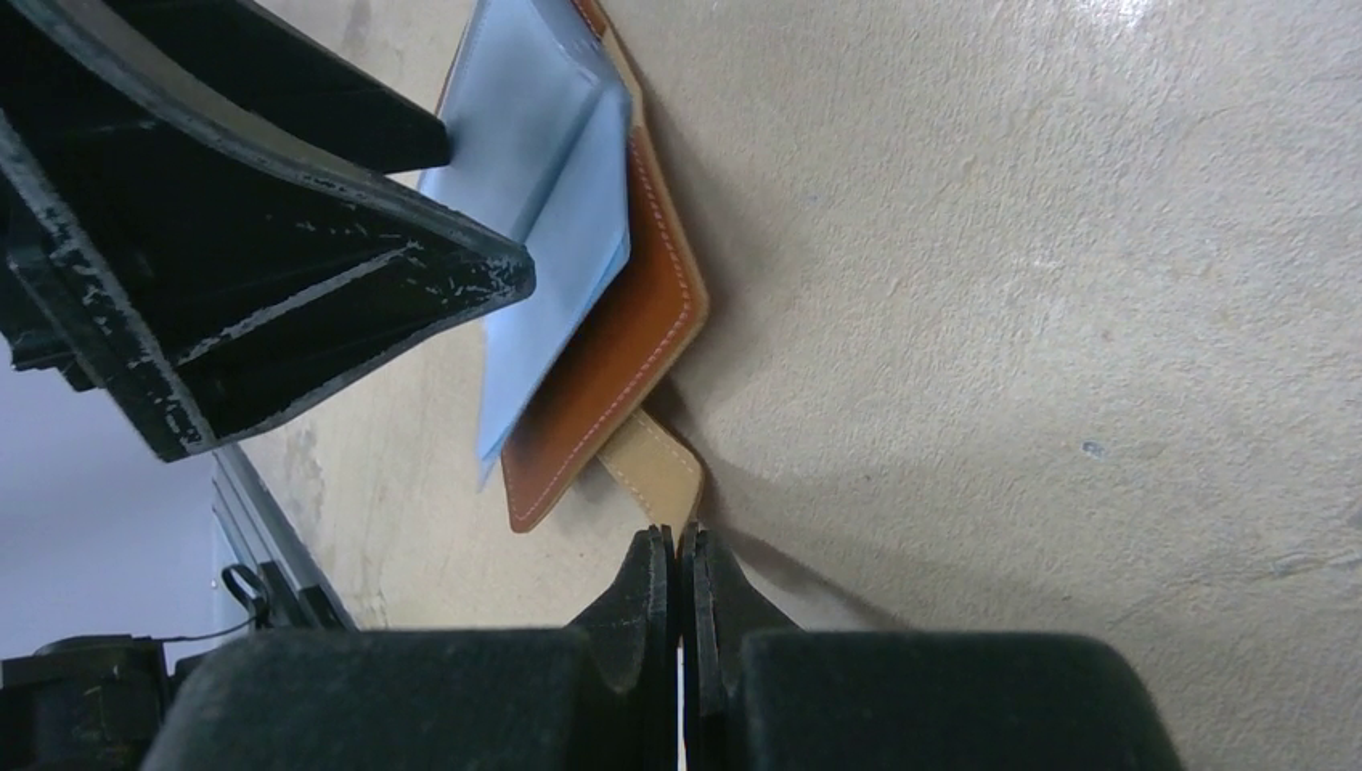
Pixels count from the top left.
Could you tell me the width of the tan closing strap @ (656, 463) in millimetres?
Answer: 19 mm
